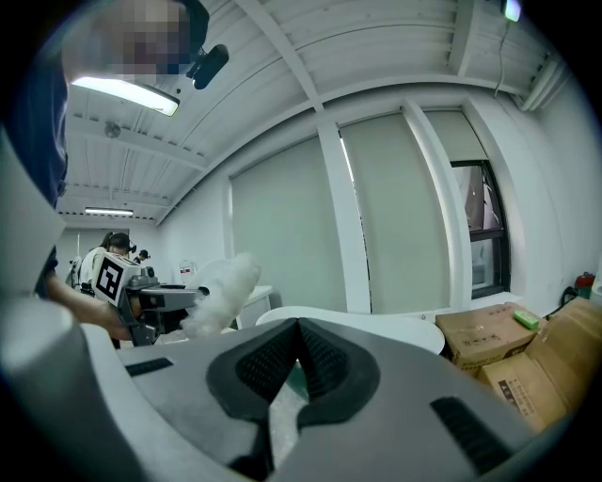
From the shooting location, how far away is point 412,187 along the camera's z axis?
1037 mm

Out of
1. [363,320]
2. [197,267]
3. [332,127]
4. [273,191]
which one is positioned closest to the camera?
[363,320]

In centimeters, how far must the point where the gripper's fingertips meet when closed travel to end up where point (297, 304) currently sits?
150.8

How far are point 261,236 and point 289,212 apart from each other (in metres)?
0.47

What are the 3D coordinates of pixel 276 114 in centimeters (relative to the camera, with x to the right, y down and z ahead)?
(-28.2, -142.4, 120.7)

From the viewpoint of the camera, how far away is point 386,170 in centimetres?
112.8

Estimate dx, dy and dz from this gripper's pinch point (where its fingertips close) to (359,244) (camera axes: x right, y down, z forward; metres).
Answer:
(0.483, -0.066, 1.023)

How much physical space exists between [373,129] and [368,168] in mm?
485

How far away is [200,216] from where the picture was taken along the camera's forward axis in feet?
6.83

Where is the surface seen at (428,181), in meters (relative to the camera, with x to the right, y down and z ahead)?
(1.135, -0.582, 0.967)

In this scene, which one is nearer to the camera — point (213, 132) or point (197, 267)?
point (213, 132)

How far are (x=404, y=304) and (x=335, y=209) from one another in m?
1.08

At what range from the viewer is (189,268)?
2.11m

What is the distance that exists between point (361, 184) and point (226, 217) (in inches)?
69.50

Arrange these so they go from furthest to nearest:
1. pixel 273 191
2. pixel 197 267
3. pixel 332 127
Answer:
pixel 197 267, pixel 273 191, pixel 332 127

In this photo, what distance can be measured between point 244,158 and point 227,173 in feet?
1.43

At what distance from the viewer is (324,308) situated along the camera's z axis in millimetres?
1370

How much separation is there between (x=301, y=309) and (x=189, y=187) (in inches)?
109.07

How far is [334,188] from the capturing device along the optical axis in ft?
3.98

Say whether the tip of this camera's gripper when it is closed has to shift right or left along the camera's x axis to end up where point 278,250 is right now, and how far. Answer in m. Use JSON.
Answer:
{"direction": "left", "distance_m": 0.255}

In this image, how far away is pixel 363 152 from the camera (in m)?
1.21

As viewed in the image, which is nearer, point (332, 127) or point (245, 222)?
point (332, 127)

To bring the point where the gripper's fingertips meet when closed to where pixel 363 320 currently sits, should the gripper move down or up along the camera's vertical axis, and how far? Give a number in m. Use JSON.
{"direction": "down", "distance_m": 0.545}

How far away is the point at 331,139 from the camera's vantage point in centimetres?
121.2

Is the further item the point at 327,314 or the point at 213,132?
the point at 213,132

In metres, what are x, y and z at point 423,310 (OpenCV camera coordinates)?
(1.112, 0.588, 1.003)

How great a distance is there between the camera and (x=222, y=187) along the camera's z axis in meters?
1.83
